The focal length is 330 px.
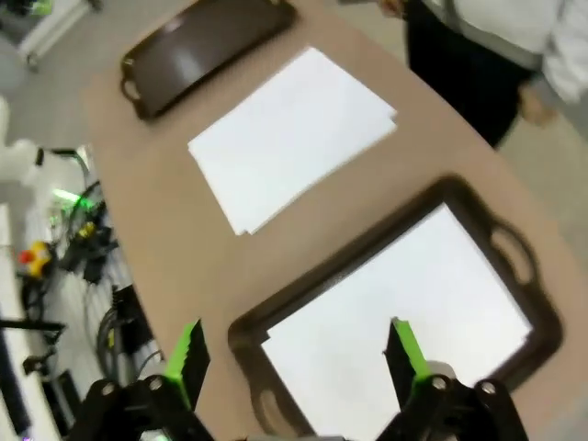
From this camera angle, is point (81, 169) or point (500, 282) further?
point (81, 169)

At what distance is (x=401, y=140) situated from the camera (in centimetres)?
46.8

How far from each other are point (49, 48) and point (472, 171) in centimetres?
473.8

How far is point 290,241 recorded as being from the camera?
47.3 cm

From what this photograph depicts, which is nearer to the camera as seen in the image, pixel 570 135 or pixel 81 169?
pixel 81 169

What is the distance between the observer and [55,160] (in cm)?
70.3

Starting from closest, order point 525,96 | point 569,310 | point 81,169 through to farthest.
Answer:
1. point 569,310
2. point 525,96
3. point 81,169

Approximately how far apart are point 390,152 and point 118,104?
624 mm

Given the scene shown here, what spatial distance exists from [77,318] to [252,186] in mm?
619

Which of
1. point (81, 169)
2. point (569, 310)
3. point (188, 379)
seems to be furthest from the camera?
point (81, 169)

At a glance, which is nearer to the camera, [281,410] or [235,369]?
[281,410]

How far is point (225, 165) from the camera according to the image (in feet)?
1.754

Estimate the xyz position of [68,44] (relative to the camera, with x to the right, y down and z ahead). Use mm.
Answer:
(-2581, -2107, 2663)

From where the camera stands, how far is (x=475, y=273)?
0.393 m

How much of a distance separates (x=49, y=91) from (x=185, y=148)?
324.0 centimetres

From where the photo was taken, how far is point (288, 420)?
400 millimetres

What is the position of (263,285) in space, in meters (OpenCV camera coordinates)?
(-0.048, 0.078, 0.467)

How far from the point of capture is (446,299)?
1.298 feet

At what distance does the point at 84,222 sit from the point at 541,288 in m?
0.975

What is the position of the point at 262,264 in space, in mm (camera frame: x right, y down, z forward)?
(-50, 48, 475)

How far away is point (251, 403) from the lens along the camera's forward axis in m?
0.389

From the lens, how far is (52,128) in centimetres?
221.6

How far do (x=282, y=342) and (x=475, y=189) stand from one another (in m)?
0.345
